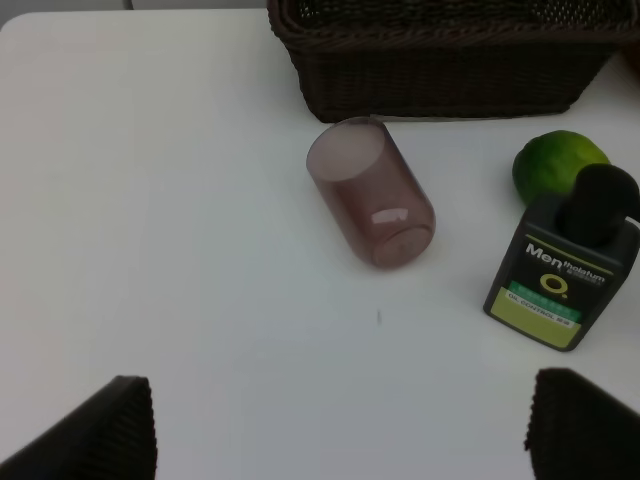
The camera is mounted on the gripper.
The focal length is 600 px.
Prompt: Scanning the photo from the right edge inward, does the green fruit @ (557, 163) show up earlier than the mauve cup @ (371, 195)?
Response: yes

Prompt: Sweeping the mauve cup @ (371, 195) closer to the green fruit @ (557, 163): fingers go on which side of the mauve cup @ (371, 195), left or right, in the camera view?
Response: left

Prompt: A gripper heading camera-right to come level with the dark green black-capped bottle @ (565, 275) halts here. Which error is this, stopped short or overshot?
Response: stopped short

